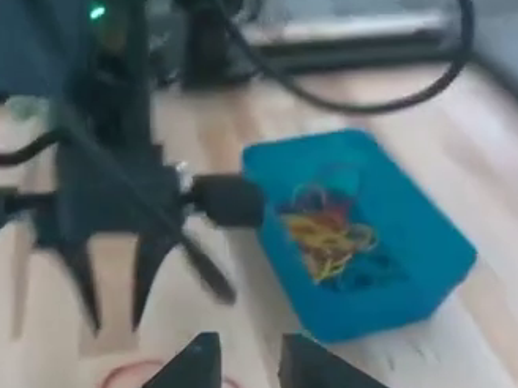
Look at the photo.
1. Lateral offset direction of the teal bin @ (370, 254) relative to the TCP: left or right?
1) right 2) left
1
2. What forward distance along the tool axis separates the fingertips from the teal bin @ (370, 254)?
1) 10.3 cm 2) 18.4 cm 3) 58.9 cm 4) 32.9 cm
4
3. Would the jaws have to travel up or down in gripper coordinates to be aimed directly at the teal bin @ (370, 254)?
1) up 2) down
2
